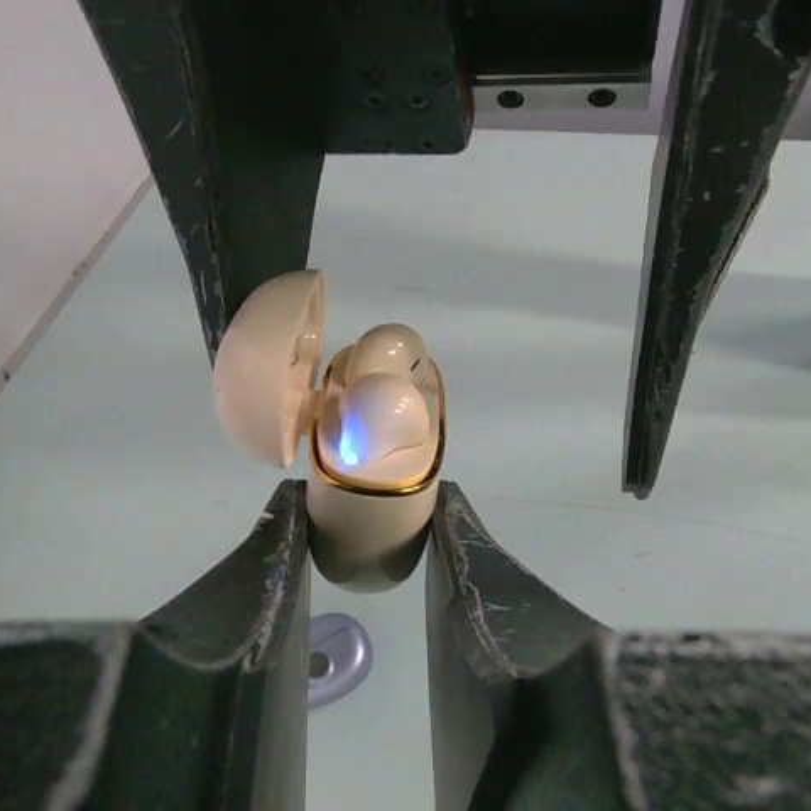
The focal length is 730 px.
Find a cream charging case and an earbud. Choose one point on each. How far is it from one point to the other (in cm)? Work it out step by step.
Cream charging case: at (369, 499), depth ≈ 11.4 cm
Earbud: at (384, 414), depth ≈ 11.9 cm
Offset in the image plane ≈ 1.3 cm
Depth offset = 11.9 - 11.4 = 0.5 cm
Total distance = √(offset in the image plane² + depth offset²) = √(1.3² + 0.5²) = 1.4 cm
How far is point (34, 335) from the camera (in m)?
0.657
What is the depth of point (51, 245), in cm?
67.9
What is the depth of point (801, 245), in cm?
59.1
